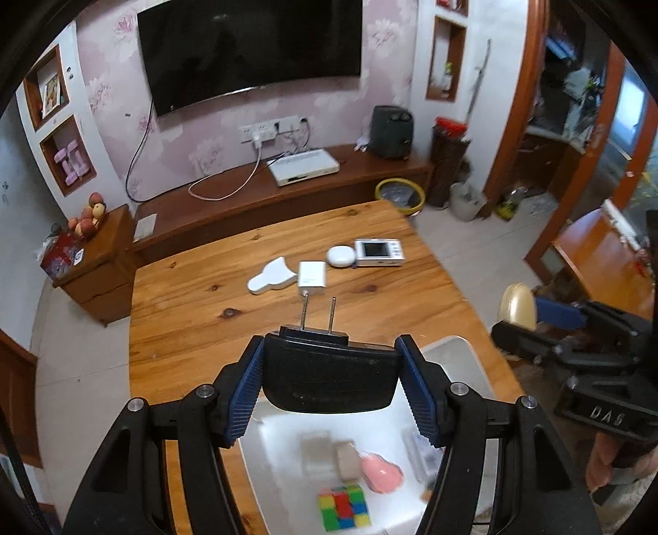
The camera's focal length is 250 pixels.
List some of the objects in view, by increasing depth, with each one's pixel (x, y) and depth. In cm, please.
pink object: [381, 476], 24.6 cm
white cube charger: [311, 275], 43.0 cm
white plastic scraper: [275, 274], 43.7 cm
white router box: [286, 170], 113.6 cm

